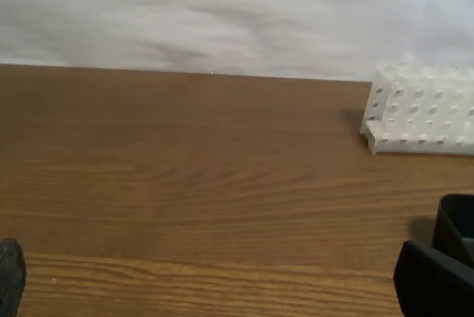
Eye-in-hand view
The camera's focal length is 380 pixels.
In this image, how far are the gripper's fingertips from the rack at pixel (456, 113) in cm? It measures 44.8 centimetres.
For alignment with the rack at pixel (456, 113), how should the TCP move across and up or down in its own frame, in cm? It's 26.7 centimetres right and 11.2 centimetres down.
